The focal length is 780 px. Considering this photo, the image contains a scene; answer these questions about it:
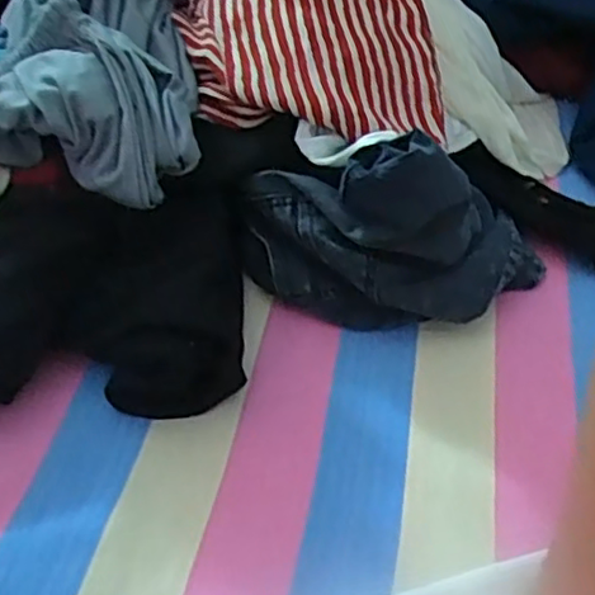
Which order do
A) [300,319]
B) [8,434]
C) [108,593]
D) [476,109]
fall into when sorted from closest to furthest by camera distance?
[108,593] → [8,434] → [300,319] → [476,109]

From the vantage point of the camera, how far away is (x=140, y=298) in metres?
0.53

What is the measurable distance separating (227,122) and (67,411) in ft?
0.80

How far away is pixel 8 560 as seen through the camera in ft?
1.42

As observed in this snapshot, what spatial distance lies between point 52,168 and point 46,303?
108mm

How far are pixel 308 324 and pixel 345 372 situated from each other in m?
0.04

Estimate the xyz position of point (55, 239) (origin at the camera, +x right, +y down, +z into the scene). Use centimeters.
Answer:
(-16.8, -4.0, 53.9)

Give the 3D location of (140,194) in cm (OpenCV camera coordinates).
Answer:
(-10.5, -6.9, 52.0)

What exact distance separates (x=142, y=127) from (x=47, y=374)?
0.17 m

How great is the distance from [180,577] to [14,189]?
11.22 inches

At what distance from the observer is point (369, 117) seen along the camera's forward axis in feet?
1.81

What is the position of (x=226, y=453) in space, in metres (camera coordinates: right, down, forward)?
(-0.045, 0.099, 0.502)

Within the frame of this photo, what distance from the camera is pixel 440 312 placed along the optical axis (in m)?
0.56

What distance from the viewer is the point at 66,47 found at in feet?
1.77

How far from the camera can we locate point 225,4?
0.61 metres

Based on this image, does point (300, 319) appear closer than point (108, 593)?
No

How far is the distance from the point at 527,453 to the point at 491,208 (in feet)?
0.66

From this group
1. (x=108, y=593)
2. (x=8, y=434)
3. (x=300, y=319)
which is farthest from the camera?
(x=300, y=319)

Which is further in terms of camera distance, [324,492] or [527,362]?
[527,362]

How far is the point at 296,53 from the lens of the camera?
0.56 meters

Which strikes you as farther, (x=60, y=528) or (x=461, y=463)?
(x=461, y=463)

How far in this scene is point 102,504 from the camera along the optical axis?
0.47 meters

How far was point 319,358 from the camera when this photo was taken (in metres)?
0.56
